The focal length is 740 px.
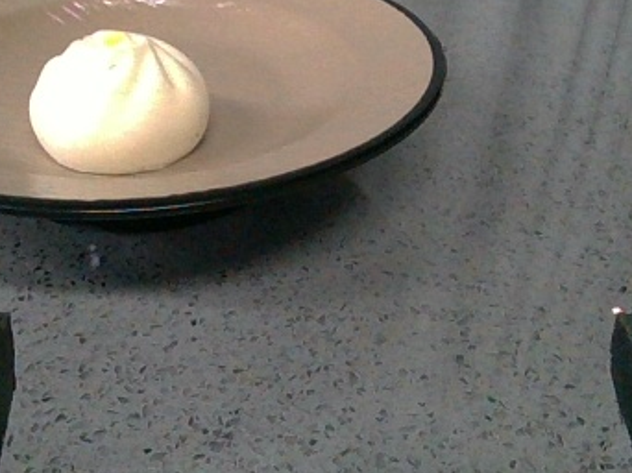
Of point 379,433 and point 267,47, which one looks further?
point 267,47

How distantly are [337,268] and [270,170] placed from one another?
57 millimetres

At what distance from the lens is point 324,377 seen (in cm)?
20.2

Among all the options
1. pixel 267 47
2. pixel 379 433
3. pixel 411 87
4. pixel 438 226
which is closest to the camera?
pixel 379 433

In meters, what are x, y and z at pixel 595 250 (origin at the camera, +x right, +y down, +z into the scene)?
(0.094, 0.004, 0.261)

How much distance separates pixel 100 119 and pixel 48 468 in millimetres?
100

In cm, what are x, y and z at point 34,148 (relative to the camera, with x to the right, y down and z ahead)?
(-10.0, -3.1, 25.0)

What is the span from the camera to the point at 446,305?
0.231m

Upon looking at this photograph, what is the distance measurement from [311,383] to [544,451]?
58mm

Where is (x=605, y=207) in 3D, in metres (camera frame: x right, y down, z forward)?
(0.106, -0.011, 0.285)

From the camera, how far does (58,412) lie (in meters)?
0.183

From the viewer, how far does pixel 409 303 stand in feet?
0.754

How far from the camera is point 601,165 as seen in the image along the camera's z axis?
1.023 feet

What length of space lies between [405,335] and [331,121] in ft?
0.232

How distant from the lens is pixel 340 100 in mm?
259

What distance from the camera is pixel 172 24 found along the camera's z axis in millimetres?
328

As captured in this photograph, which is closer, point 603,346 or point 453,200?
point 603,346

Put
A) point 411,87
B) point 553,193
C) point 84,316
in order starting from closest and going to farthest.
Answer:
point 84,316 < point 411,87 < point 553,193

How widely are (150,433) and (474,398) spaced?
0.274 ft

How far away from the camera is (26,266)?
9.00 inches

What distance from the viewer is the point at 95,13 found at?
32.1 centimetres

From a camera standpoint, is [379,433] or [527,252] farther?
[527,252]

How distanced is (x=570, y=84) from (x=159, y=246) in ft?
0.790
